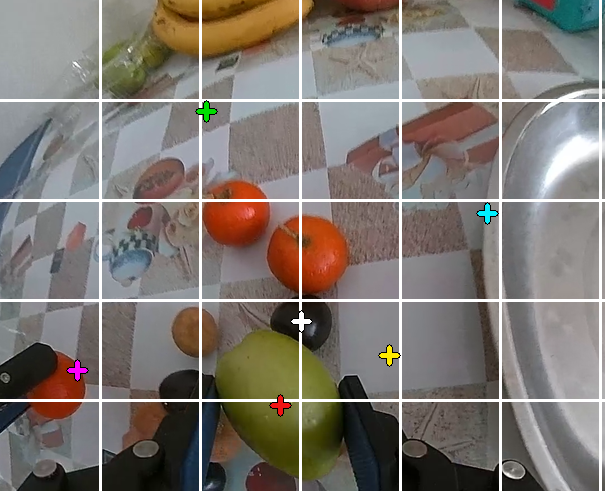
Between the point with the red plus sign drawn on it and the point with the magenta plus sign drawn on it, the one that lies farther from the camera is the point with the magenta plus sign drawn on it.
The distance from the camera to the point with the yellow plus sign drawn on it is 14.3 cm.
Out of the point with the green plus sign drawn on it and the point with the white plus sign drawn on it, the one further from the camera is the point with the green plus sign drawn on it.
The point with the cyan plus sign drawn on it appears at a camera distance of 12.2 cm.
